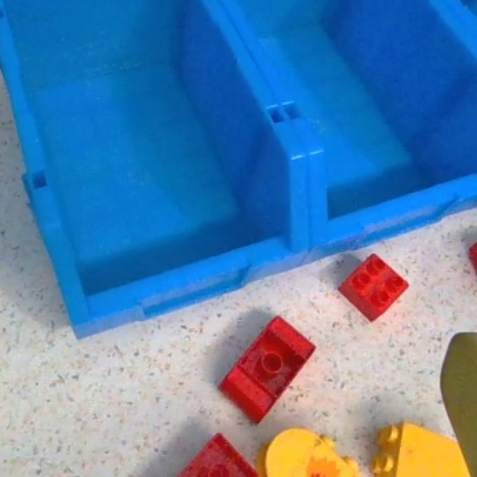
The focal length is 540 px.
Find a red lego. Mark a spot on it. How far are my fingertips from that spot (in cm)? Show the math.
Where the fingertips would meet: pixel (172, 361), depth: about 9.3 cm
Red lego: pixel (273, 359), depth: about 33.8 cm
Ahead = object depth - fingertip depth = 33.8 - 9.3 = 24.5 cm
Right of the fingertips: about 6.7 cm
Down from the fingertips: about 8.9 cm
Total distance = sqrt(ahead^2 + right^2 + down^2) = sqrt(24.5^2 + 6.7^2 + 8.9^2) = 26.9 cm
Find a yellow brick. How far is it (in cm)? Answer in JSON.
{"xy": [421, 462], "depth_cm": 29.5}
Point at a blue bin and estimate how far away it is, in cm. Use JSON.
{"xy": [250, 104], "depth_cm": 33.7}
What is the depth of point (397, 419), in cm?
33.5
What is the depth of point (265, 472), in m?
0.294
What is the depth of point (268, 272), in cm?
35.0
